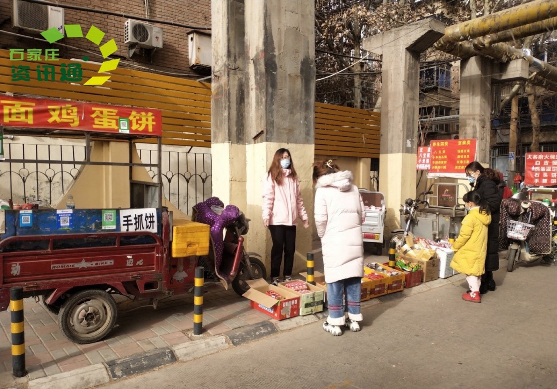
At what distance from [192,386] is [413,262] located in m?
4.52

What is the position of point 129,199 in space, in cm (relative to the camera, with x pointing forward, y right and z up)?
(589, -210, -7)

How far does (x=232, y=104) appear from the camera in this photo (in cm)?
683

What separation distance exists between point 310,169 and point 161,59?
22.7 ft

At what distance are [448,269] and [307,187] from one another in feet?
9.29

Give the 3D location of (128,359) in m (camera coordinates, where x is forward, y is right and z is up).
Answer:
(3.86, -1.39, -1.52)

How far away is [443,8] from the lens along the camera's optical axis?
54.6 ft

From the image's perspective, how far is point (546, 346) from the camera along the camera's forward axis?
4387mm

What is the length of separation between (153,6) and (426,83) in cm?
1665

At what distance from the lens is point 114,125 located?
4.24 meters

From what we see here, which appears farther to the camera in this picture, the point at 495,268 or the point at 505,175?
the point at 505,175

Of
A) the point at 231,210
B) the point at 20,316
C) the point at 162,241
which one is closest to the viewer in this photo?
the point at 20,316

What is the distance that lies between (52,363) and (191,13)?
10912 mm

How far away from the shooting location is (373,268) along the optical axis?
6.50m

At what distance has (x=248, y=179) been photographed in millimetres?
6895

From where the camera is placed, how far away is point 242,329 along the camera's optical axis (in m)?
4.66

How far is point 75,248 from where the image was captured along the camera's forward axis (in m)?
4.10

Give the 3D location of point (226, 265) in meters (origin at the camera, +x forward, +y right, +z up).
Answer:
(5.54, -0.69, -0.94)

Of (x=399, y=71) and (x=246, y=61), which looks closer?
(x=246, y=61)

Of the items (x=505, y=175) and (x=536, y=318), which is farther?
(x=505, y=175)

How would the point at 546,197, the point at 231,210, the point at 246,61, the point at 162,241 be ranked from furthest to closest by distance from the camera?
1. the point at 546,197
2. the point at 246,61
3. the point at 231,210
4. the point at 162,241

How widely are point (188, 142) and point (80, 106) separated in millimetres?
3848

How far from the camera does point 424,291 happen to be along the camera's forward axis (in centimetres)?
646
